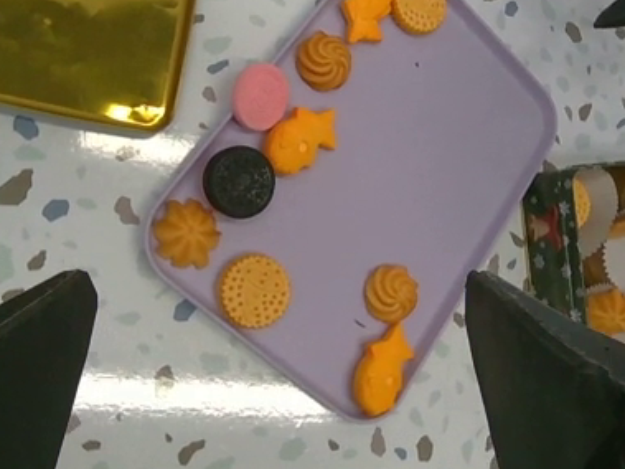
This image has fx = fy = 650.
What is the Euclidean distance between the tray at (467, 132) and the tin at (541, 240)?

about 10.3 centimetres

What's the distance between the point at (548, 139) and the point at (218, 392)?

about 32.9 centimetres

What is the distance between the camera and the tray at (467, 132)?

about 49.8 centimetres

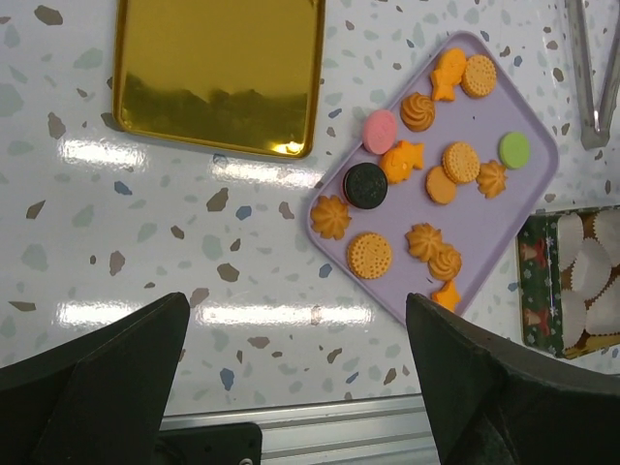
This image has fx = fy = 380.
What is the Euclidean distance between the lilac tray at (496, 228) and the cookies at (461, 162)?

about 9.8 centimetres

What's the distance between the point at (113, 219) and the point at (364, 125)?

about 24.4 centimetres

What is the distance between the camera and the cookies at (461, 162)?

about 41.6 centimetres

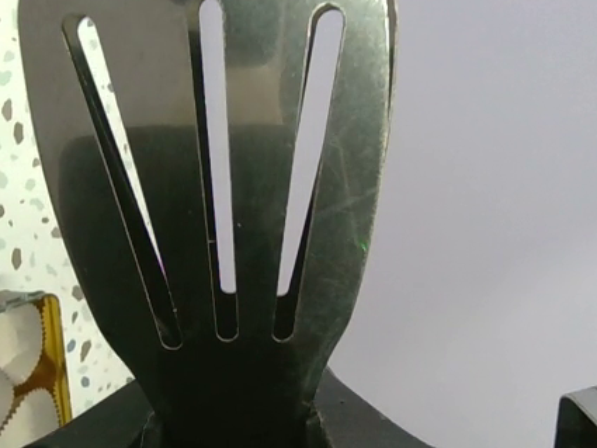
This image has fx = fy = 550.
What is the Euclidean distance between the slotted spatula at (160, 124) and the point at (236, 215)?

about 1.6 centimetres

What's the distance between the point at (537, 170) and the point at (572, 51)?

about 14.6 centimetres

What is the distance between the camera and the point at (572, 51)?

about 67.6 centimetres

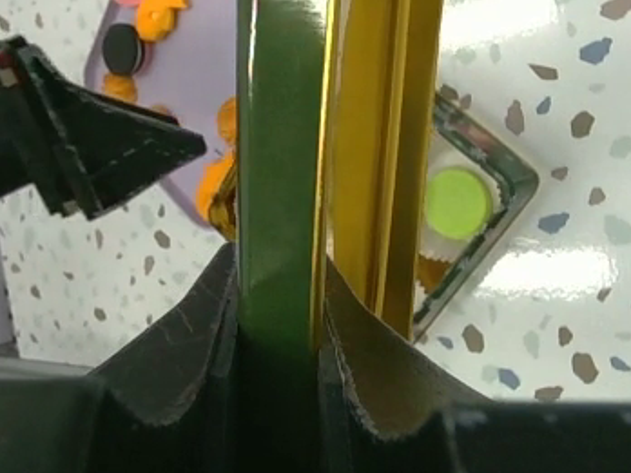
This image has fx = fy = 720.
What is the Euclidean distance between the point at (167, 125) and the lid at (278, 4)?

about 33.3 centimetres

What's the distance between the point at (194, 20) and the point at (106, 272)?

about 27.4 centimetres

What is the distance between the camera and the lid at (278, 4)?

about 9.3 centimetres

